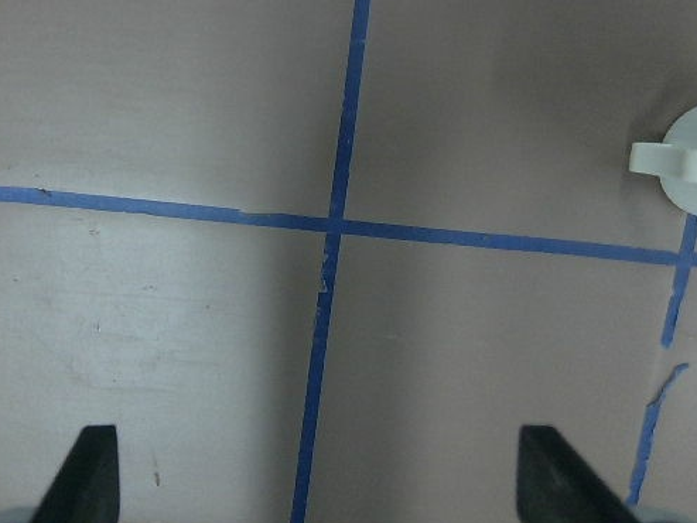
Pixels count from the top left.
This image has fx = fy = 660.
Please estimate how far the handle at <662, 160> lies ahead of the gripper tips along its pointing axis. 22.8 centimeters
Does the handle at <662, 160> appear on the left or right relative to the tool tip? right
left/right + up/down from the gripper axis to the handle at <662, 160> 21.7 centimeters right; 5.9 centimeters up
